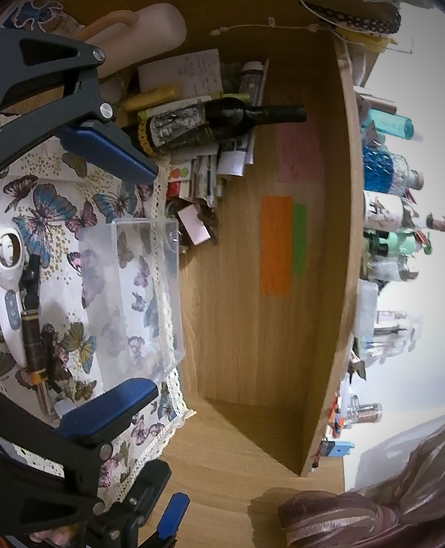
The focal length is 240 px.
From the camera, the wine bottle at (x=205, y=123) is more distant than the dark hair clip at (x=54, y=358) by 4.4 centimetres.
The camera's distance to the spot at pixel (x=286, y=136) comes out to 40.8 centimetres.
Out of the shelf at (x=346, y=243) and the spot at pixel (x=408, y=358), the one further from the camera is the spot at pixel (x=408, y=358).
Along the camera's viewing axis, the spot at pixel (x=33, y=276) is 18.9 centimetres out.
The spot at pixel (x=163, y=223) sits 36.7 centimetres from the camera.
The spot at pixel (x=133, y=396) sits 8.7 centimetres from the camera.
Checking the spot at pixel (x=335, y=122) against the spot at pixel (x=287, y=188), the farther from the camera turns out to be the spot at pixel (x=287, y=188).
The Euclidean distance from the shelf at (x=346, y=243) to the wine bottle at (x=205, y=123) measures 23.8 centimetres.
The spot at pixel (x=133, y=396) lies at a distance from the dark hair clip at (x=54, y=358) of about 22.4 centimetres.
